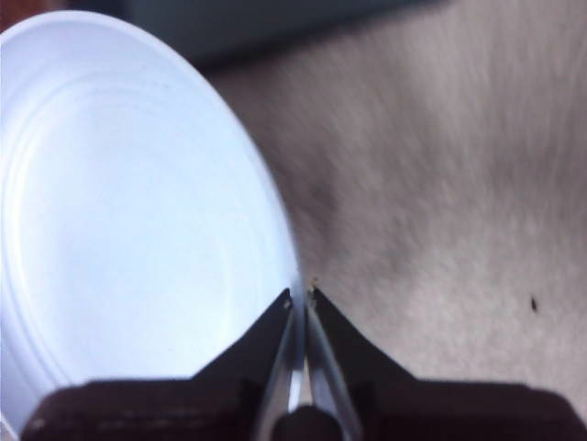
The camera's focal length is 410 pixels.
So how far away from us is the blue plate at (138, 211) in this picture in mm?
175 mm.
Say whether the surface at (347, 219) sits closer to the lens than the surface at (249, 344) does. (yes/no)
No.
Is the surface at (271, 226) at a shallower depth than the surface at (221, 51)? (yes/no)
Yes.
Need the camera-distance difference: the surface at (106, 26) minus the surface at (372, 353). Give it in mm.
57 mm.
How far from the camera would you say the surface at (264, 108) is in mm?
238 mm.
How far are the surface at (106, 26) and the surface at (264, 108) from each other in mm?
103 mm.
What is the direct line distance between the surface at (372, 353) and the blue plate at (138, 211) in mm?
123 mm.
